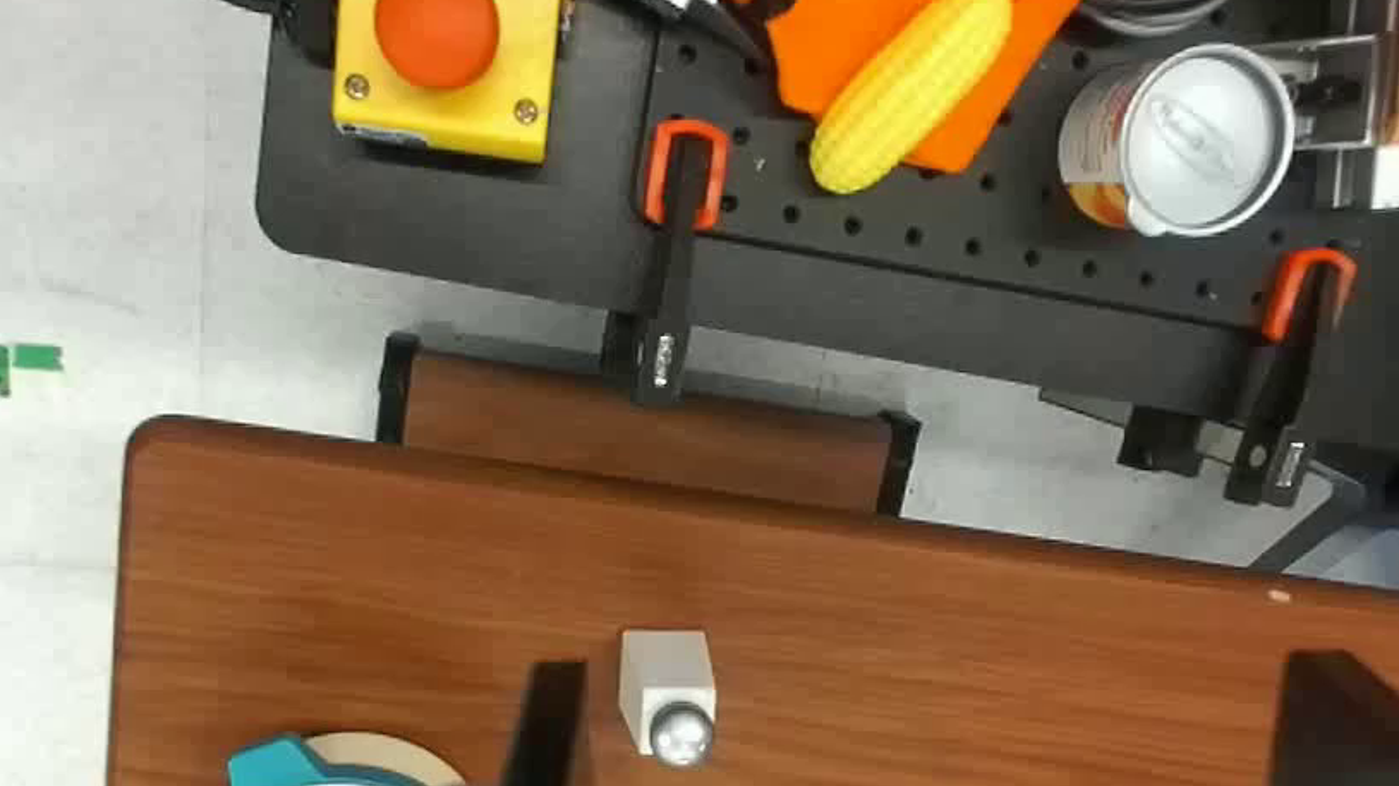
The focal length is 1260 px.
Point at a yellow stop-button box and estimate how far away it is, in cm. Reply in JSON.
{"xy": [457, 96], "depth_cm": 42.1}
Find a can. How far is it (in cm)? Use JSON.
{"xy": [1187, 136], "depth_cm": 44.5}
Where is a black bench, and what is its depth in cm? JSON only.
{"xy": [953, 282], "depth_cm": 51.8}
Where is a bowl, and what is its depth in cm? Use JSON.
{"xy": [345, 783], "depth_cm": 49.3}
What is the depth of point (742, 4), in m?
0.453
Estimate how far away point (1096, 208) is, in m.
0.482
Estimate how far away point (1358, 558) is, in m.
1.197
